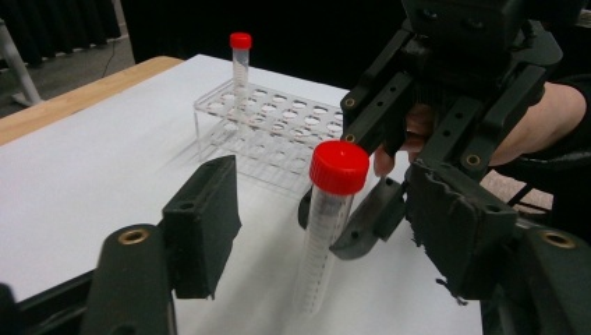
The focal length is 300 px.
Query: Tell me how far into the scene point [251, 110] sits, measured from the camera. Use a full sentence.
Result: Point [251, 110] has a depth from the camera of 30.8 centimeters.
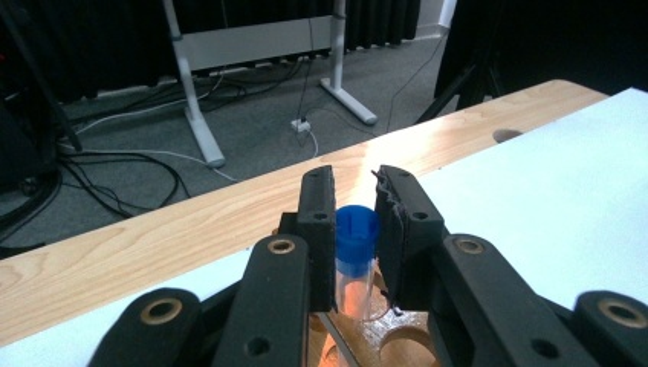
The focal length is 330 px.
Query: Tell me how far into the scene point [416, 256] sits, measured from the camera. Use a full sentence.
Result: Point [416, 256] has a depth from the camera of 7.7 centimeters.
